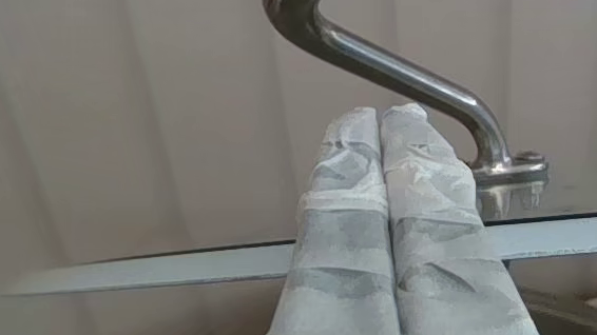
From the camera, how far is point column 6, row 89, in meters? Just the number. 0.400
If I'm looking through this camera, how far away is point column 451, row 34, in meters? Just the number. 0.441
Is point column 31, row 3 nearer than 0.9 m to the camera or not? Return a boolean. True
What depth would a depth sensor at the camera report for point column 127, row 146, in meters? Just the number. 0.432
